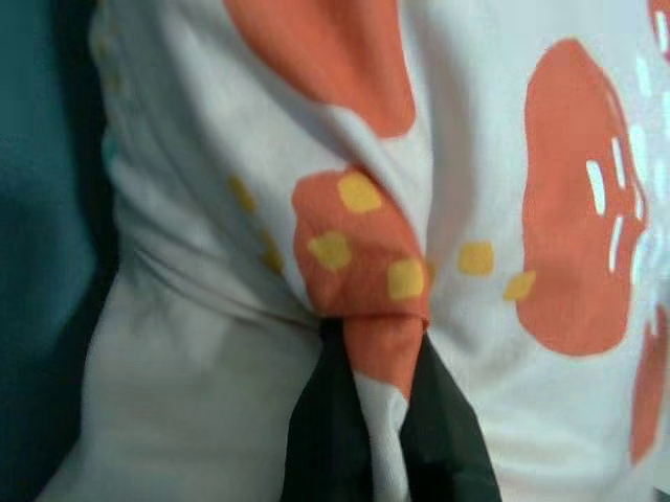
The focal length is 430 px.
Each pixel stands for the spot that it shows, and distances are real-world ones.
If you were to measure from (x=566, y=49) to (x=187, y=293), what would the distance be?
0.11 m

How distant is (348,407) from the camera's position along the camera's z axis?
0.07 metres

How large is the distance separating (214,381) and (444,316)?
5.1 cm

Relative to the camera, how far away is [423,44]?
0.08m

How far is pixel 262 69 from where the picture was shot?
2.87 inches

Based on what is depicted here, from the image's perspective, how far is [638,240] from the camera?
11.7 cm

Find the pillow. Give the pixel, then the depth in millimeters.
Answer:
(366, 283), 74 millimeters

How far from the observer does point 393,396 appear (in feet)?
0.22

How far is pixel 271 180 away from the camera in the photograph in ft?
0.25

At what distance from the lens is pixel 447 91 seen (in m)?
0.08

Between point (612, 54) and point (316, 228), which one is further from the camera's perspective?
point (612, 54)

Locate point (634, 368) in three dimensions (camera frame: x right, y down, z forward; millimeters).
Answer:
(84, 33, 120)

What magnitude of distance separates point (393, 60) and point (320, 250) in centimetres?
3.7

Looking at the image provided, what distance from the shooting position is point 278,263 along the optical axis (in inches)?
3.15

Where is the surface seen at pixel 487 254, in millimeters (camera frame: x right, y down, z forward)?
(32, 1, 91)

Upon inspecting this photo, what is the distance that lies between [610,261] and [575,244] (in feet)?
0.06

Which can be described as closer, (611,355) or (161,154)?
(161,154)
